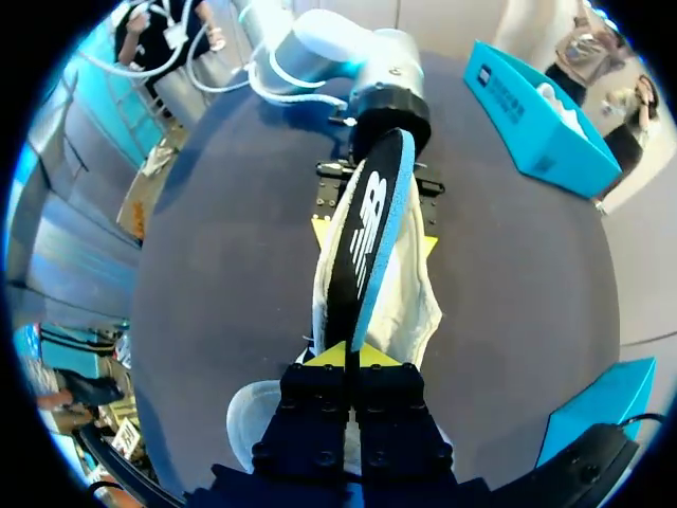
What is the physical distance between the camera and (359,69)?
21.6 cm

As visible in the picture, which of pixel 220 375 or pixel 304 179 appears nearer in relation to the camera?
pixel 220 375

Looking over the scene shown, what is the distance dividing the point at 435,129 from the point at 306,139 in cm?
21.5

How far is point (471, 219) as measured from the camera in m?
0.260

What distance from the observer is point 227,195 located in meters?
0.265

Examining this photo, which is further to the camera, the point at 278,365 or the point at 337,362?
the point at 278,365

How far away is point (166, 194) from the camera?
268 mm

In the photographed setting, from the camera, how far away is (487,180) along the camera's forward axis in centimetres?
28.4

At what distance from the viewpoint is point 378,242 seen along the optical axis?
0.098 meters

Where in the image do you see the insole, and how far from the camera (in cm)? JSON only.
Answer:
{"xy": [365, 227], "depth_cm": 11.5}

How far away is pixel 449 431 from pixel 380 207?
0.250m

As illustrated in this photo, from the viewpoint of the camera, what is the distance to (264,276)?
232 millimetres

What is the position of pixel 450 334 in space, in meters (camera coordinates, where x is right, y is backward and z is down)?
(0.105, -0.216, 0.081)

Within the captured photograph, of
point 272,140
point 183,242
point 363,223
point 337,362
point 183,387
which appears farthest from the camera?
point 272,140

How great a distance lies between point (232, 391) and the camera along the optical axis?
0.626 ft

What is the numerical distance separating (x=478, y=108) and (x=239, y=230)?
20.90 inches

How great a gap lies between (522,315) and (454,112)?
38.4cm

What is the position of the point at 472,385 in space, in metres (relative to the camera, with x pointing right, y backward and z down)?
(0.135, -0.197, 0.142)
